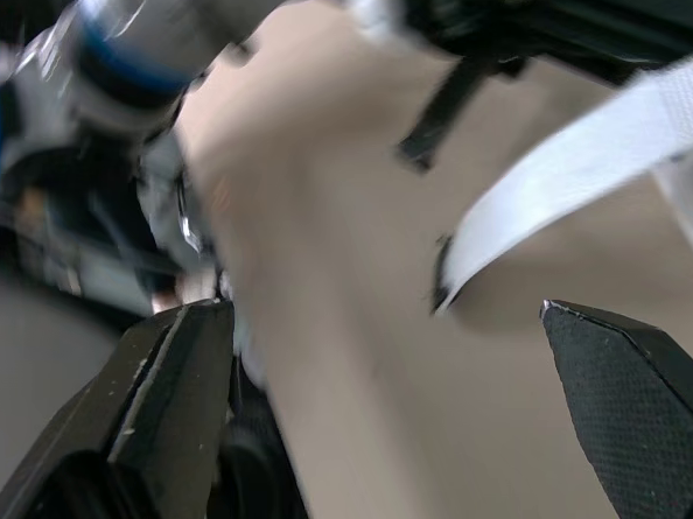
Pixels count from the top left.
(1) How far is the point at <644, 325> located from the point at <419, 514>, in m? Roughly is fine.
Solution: 0.12
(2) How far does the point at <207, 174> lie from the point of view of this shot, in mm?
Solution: 319
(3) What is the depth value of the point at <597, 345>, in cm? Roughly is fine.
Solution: 8
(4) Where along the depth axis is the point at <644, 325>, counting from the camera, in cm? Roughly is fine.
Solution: 8
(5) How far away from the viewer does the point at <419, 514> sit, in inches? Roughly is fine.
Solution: 6
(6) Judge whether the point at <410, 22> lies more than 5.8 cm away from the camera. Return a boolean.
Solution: True
